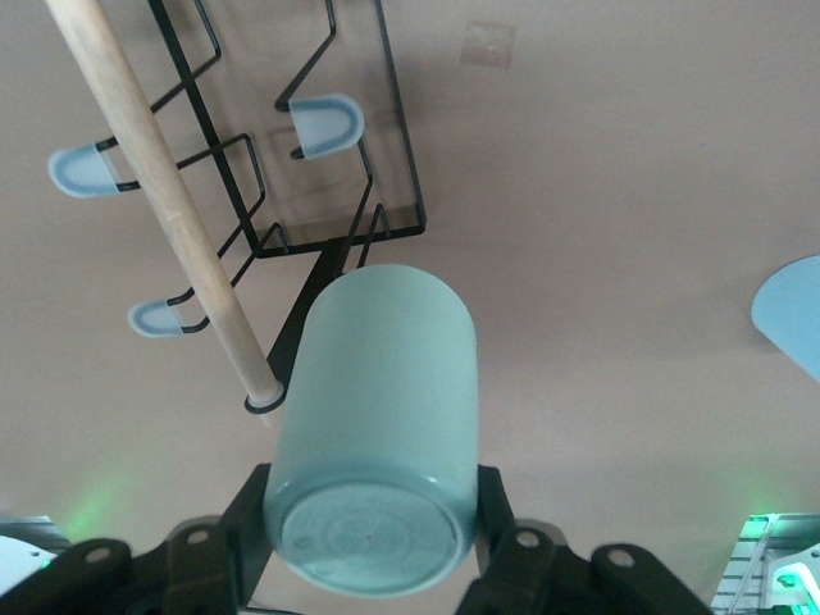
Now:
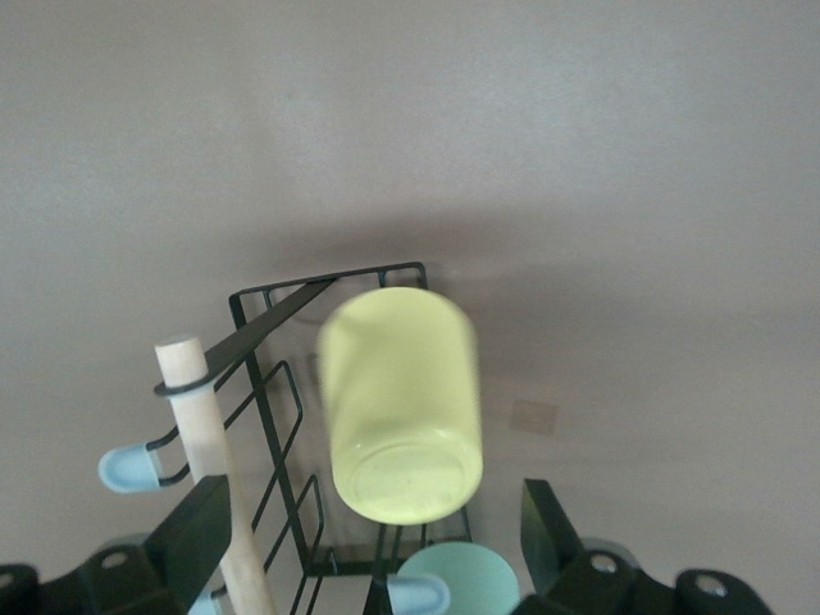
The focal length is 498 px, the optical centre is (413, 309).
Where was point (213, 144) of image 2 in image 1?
out of view
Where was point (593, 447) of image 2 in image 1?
[555, 82]
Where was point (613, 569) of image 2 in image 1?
on the gripper
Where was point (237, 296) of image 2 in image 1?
out of view
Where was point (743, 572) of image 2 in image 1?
[701, 224]
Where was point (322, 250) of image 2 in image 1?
out of view
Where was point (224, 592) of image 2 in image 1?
[111, 144]
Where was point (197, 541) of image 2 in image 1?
on the gripper
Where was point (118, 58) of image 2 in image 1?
out of view
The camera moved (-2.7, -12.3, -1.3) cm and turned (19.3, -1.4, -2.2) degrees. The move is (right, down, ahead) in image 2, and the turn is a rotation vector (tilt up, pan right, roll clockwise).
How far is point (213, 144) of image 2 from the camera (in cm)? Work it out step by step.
Same point in image 1: out of view, so can't triangulate
Depth by eye ≈ 31.4 cm
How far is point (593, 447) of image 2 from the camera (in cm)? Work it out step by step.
Same point in image 1: (555, 82)
Lens distortion: small
Corrected for the turn = (555, 82) rotated by (-19.3, 1.4, 2.2) degrees = (561, 268)
Shift in y = 268 − 447 = -179 px
Pixels from centre = 268 − 309 = -41 px
Depth = (focal length × move down − pixels from centre × move ahead) / shift = (498 × (-12.3) − (-41) × (-1.3)) / (-179) = (-6125.4 − 53.3) / (-179) = -6178.7 / (-179) = 34.5 cm
